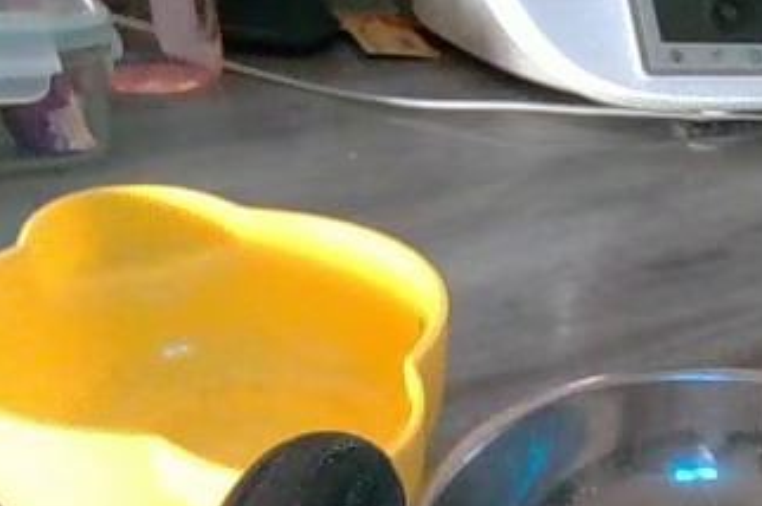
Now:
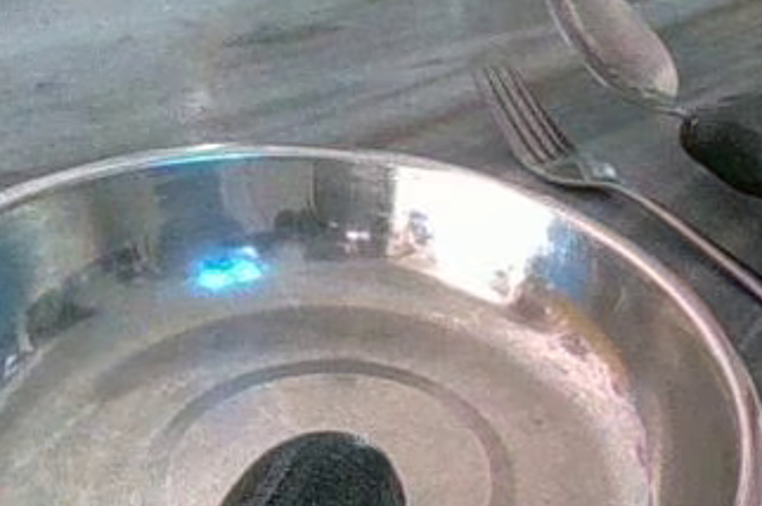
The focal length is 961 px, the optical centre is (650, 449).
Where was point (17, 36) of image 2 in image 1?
[489, 262]
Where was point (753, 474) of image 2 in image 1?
out of view
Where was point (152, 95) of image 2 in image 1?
[588, 312]
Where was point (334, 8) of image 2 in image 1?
[724, 236]
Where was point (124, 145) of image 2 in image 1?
[571, 354]
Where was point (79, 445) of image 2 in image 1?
out of view
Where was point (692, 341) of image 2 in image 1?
out of view
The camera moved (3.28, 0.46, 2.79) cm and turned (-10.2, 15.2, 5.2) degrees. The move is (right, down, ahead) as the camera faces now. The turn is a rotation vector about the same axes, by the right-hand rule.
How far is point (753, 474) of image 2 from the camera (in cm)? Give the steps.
Same point in image 1: out of view, so can't triangulate
Depth by eye ≈ 18.6 cm
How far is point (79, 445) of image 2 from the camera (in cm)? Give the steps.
Same point in image 1: out of view, so can't triangulate
Depth by eye ≈ 18.2 cm
